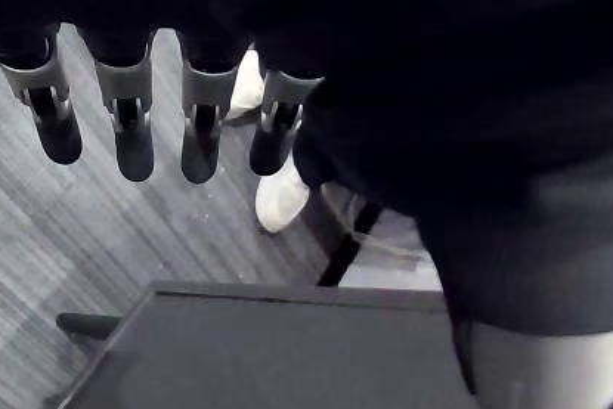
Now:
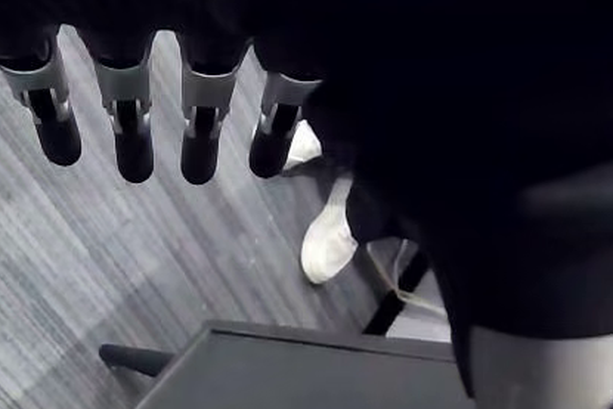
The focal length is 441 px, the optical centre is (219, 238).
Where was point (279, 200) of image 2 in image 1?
[230, 151]
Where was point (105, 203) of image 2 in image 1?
[44, 168]
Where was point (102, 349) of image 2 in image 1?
[59, 318]
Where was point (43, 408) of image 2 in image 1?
[4, 382]
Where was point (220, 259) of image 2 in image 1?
[173, 217]
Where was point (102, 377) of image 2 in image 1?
[62, 345]
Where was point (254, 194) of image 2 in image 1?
hidden
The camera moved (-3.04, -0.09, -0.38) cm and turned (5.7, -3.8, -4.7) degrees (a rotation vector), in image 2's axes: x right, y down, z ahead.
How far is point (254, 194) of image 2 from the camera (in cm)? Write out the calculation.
Same point in image 1: hidden, so can't triangulate
Depth by eye ≈ 81.0 cm
